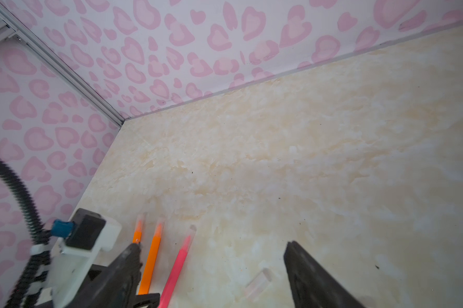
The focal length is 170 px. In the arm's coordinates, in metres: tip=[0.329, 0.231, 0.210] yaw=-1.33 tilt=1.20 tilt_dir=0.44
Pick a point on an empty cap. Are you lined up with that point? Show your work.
Empty cap: at (259, 283)
Where the gripper would land if lowered straight down: (279, 283)
Error right in the image: about -0.026 m
Error up in the image: about 0.001 m
Image right, in the arm's axes = (cos(yaw), sin(yaw)) = (cos(-1.33), sin(-1.33)) = (0.238, -0.971)
Image up, in the arm's axes = (-sin(yaw), cos(yaw)) = (0.971, 0.238)
Move = error right * image right + error up * image up = -0.026 * (0.238, -0.971) + 0.001 * (0.971, 0.238) = (-0.005, 0.025) m
Goal = tip + move = (0.329, 0.231) + (-0.005, 0.025) = (0.324, 0.256) m
Length of the move = sqrt((-0.005)^2 + 0.025^2) = 0.025 m
Lined up (within 0.02 m)? 0.025 >= 0.02, so no
